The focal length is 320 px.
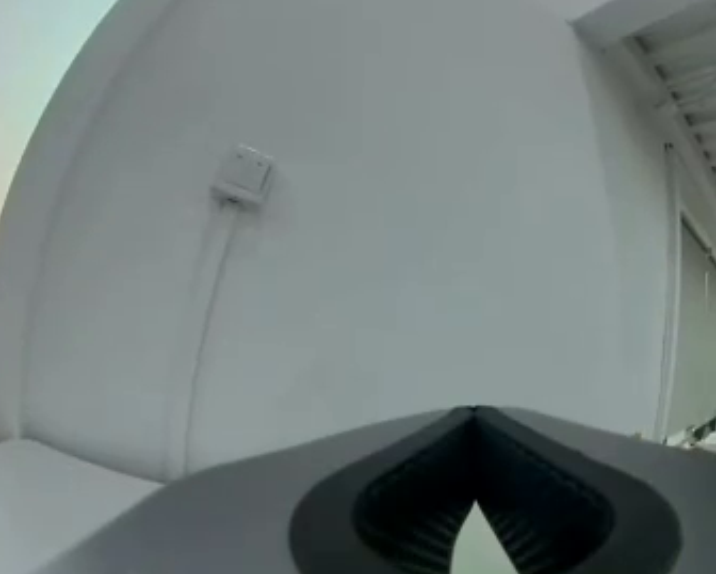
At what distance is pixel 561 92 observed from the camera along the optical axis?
0.82m

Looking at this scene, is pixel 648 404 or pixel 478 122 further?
pixel 648 404

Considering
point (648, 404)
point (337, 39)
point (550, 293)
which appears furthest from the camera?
point (648, 404)

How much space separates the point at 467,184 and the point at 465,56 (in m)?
0.37

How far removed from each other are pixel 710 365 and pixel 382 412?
383.0 centimetres

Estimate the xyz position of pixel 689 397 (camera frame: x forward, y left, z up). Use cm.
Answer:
(175.6, -274.3, -111.6)

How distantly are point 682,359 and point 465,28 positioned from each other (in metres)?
2.78

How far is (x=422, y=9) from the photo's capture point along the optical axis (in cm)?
63.7

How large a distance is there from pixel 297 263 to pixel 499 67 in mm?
769

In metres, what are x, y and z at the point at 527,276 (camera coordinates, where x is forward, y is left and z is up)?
(0.747, -0.432, 0.022)

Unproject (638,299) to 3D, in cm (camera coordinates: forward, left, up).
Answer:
(99.8, -114.7, -8.7)

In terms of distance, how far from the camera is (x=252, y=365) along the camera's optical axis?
54.9 centimetres

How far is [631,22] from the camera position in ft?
2.25

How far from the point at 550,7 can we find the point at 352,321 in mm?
1370

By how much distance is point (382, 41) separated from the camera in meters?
0.61

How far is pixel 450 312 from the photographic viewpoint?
66.8cm

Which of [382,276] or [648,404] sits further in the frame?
[648,404]

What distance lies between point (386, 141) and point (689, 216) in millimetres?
2708

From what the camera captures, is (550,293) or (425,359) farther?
(550,293)

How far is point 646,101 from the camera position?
1.04 m

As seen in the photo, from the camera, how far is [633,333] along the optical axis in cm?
98.3

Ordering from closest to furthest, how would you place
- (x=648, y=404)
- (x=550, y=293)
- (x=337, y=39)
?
1. (x=337, y=39)
2. (x=550, y=293)
3. (x=648, y=404)

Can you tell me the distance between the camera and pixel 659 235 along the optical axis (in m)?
1.11
